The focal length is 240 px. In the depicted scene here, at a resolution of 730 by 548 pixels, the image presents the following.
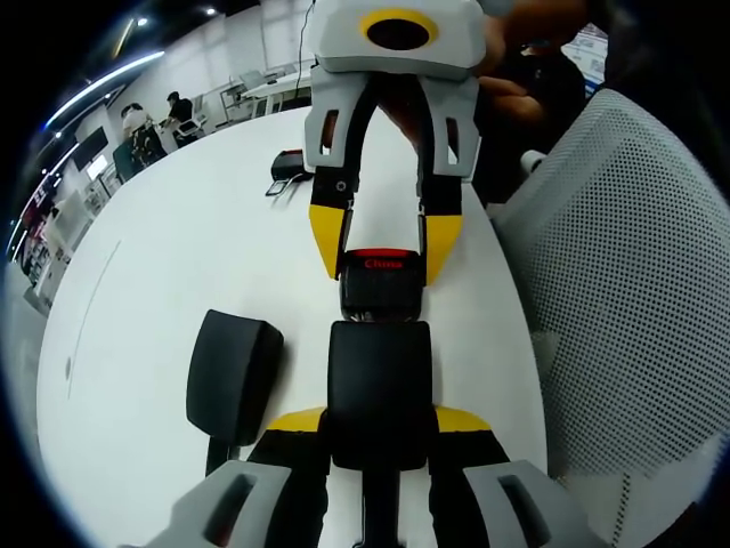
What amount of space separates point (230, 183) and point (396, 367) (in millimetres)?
316

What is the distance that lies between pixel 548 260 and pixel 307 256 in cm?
19.5

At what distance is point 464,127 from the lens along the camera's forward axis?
0.342 ft

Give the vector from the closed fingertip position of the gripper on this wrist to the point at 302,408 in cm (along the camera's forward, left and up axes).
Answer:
(0.8, 4.6, -1.1)

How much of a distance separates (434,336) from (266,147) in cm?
37.9

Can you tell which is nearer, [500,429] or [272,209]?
[500,429]

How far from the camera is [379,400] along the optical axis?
0.323 ft

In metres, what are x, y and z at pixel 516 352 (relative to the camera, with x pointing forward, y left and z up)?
(0.137, -0.093, -0.042)

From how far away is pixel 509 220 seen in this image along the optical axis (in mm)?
194

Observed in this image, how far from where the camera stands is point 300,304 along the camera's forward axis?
16.1 cm

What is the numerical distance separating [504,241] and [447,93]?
0.147m

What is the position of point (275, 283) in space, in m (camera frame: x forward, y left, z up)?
(0.171, 0.075, 0.004)

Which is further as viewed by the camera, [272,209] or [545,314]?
[272,209]

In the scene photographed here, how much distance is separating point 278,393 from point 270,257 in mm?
109

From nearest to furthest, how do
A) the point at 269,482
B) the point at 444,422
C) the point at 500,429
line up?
the point at 269,482 < the point at 444,422 < the point at 500,429

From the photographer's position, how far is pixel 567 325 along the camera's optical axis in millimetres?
136

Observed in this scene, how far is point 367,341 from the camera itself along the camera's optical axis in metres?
0.111

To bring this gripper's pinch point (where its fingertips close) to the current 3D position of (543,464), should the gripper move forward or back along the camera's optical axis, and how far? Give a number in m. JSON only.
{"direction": "back", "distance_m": 0.022}

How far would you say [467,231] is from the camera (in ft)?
0.637

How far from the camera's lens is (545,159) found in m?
0.150

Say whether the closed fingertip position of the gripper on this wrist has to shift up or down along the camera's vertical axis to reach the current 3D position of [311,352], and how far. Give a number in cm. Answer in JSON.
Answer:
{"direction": "up", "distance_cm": 2.0}

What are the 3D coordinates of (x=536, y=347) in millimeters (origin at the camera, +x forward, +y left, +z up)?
(164, -134, -48)

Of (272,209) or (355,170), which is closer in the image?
(355,170)

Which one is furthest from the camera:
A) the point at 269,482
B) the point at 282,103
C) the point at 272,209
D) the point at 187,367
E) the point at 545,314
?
the point at 282,103

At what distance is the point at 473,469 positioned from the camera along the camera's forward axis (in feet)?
0.165

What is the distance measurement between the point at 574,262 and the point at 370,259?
15.4cm

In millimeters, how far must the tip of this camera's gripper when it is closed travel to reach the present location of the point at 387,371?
24
